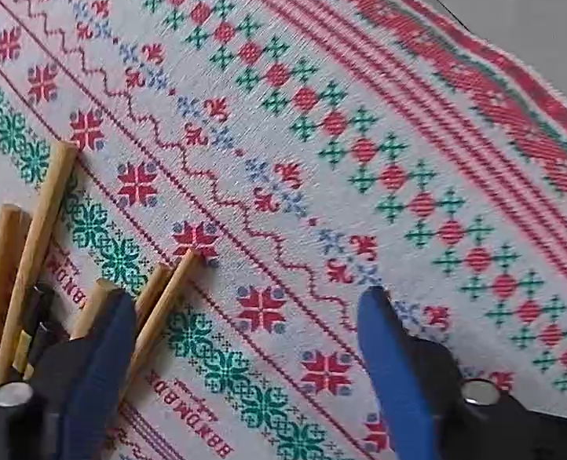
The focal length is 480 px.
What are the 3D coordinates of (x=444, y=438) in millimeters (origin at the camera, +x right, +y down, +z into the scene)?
(28, 36, 75)

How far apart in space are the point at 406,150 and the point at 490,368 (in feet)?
0.227

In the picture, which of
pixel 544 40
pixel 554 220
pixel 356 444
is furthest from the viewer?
pixel 544 40

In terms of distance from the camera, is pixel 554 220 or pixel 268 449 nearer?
pixel 554 220

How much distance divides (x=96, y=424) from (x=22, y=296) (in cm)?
10.0

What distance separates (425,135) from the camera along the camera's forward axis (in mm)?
128

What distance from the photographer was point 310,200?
139 millimetres

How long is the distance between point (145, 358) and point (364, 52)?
0.400ft

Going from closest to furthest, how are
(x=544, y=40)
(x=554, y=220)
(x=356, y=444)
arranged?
(x=554, y=220) < (x=356, y=444) < (x=544, y=40)

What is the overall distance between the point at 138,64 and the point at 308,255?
3.24 inches

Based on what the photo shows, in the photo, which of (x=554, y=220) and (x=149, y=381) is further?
(x=149, y=381)

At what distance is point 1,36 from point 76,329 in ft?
0.400

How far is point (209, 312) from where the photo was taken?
5.98 inches

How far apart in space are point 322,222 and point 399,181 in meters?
0.025

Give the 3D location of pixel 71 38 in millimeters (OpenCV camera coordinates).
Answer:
(-77, -69, 153)

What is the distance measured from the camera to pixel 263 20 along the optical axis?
135 mm

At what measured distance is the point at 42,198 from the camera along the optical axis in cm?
15.6

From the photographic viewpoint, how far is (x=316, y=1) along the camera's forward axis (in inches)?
5.23

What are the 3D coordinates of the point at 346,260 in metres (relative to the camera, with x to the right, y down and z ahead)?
(0.018, 0.009, 0.138)

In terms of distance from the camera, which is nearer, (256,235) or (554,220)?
(554,220)

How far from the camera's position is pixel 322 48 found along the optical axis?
0.132 m

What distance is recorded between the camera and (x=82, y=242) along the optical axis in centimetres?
16.2

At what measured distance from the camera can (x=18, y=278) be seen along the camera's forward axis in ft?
0.535
